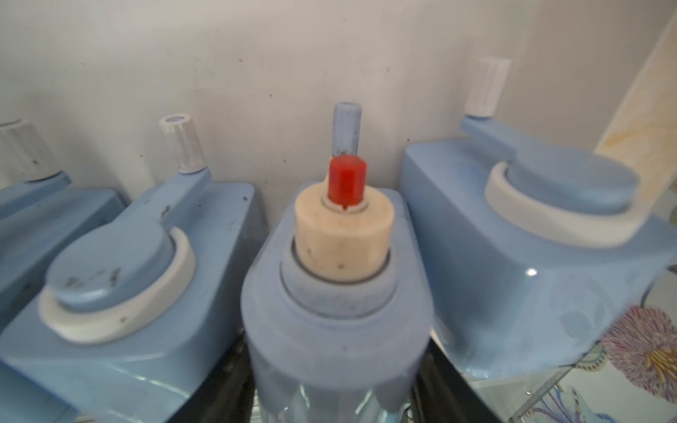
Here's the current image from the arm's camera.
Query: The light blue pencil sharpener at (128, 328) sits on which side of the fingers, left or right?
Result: left
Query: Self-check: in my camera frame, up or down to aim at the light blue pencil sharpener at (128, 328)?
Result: up
